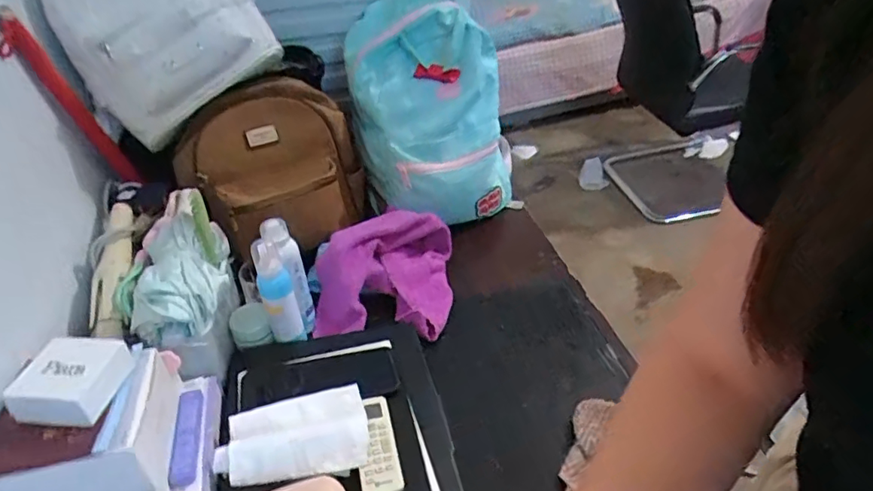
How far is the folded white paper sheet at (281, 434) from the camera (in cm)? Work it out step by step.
Edges: (212, 465), (368, 428)
Physical span ≈ 18.8 cm
Span in the image = √((368 - 212)² + (465 - 428)²) = 160 px
Focal length ≈ 550 px
Depth = focal length · physical span / span in the image = 550 · 18.8 / 160 = 64.6 cm
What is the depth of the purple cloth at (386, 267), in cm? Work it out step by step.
Edges: (316, 275), (447, 276)
Physical span ≈ 21.2 cm
Span in the image = √((447 - 316)² + (276 - 275)²) = 131 px
Depth = focal length · physical span / span in the image = 550 · 21.2 / 131 = 89.0 cm
